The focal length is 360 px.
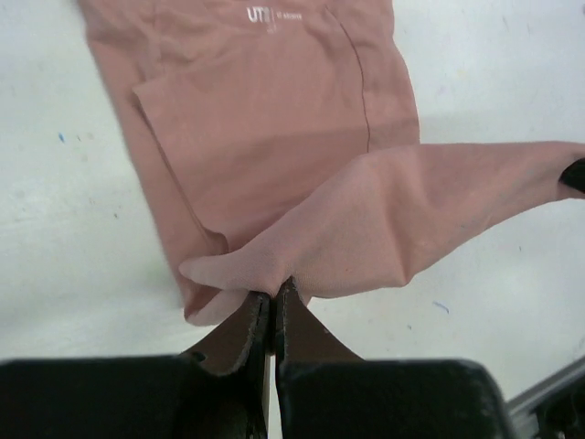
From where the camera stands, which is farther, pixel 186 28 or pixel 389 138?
pixel 389 138

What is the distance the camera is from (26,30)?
0.24 meters

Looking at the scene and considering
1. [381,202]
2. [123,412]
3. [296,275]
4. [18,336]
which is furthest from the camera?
[18,336]

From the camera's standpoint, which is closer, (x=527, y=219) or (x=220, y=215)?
(x=220, y=215)

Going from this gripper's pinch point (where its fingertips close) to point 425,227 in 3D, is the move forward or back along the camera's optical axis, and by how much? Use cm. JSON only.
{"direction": "forward", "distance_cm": 3.6}

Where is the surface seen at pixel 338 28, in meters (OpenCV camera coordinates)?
(0.037, -0.180, 0.328)

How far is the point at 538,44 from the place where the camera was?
0.44 m

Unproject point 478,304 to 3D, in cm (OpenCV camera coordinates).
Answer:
(19.7, 8.9, 38.6)

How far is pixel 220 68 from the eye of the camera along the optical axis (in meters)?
0.28

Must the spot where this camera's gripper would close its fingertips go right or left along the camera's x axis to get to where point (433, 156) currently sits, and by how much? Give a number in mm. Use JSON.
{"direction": "right", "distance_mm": 80}

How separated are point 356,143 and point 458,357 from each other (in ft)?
0.81

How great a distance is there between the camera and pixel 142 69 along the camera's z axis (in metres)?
0.26

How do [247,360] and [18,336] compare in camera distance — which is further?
[18,336]

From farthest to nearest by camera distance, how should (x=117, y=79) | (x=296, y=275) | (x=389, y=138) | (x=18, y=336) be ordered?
(x=389, y=138), (x=117, y=79), (x=18, y=336), (x=296, y=275)

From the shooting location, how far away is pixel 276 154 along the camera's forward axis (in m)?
0.30

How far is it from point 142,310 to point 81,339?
42mm

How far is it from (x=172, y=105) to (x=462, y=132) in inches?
11.65

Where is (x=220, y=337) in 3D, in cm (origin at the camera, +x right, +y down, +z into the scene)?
(-1.9, 2.8, 8.5)

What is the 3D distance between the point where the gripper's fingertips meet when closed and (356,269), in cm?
4.0

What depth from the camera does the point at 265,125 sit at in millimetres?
298

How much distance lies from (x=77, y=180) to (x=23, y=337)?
108 mm

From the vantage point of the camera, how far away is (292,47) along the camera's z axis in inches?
12.18

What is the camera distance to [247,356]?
7.3cm

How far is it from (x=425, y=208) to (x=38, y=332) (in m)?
0.26

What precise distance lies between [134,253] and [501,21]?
468 millimetres

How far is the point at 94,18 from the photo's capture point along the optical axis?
252mm

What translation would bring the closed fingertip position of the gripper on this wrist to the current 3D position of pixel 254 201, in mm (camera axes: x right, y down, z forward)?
(-28, -41, 144)
